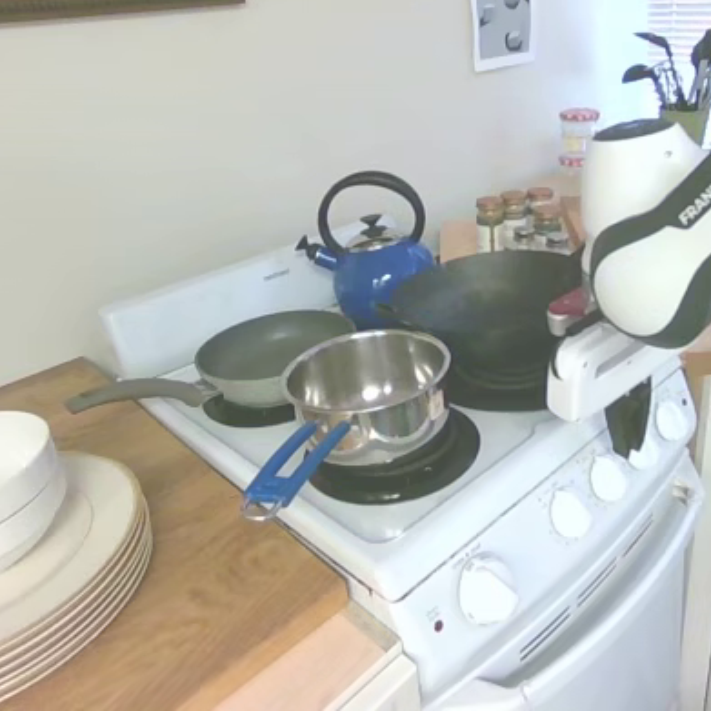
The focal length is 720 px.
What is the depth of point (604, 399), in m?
0.662
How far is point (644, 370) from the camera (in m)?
0.690
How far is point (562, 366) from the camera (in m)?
0.631
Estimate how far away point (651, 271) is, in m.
0.480
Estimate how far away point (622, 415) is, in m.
0.713
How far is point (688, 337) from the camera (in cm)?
49.5
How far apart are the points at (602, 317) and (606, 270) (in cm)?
14.4
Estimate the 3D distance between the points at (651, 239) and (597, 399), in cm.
22.4
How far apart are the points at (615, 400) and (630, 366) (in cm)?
5.4
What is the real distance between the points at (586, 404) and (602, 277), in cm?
17.8
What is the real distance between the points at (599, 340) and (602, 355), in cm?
1.6
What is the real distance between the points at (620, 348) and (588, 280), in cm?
7.1
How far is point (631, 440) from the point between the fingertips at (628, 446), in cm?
2.3
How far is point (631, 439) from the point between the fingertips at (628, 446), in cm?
2.5
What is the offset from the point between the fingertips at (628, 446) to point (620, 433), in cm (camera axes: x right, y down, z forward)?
-1.2, -1.7, -1.8
